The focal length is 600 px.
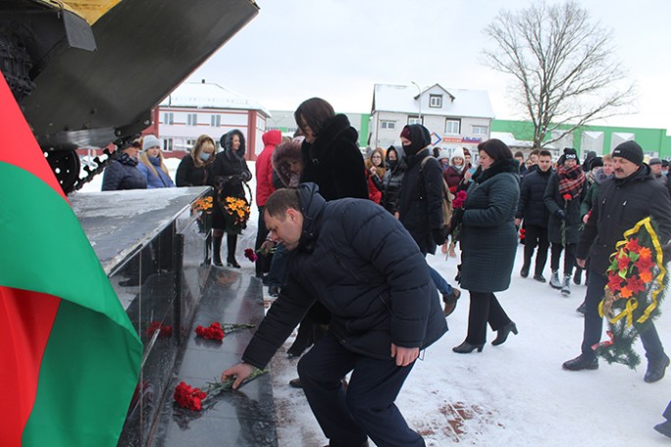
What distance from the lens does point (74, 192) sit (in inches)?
227

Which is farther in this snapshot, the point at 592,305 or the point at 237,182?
the point at 237,182

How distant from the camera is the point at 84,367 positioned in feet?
4.98

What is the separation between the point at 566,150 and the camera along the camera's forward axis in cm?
862

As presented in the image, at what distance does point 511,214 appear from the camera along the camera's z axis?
16.2 ft

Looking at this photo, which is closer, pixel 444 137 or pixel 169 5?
pixel 169 5

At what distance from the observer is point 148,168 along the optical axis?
782 cm

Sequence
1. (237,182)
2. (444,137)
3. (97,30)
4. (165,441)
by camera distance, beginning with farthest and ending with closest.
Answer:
(444,137)
(237,182)
(97,30)
(165,441)

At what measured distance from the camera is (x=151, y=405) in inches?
121

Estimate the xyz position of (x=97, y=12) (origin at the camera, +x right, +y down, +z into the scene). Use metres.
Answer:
(-1.36, -1.21, 3.46)

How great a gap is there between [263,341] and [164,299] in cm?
77

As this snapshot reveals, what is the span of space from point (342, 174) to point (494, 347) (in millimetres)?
2424

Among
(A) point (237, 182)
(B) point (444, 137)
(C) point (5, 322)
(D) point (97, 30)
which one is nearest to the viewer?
(C) point (5, 322)

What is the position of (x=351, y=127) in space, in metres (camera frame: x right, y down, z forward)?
(0.11, -0.65, 4.09)

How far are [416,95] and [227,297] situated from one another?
2125 inches

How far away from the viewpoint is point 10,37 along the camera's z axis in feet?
9.84

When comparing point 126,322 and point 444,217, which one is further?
point 444,217

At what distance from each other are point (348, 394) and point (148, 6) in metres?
2.63

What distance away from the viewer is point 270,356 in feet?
10.3

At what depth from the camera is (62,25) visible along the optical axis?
303 centimetres

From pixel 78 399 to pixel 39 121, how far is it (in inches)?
127

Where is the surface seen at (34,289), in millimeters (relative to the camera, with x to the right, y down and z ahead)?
(-631, 139, 1267)

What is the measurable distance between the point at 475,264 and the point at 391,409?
7.86 ft
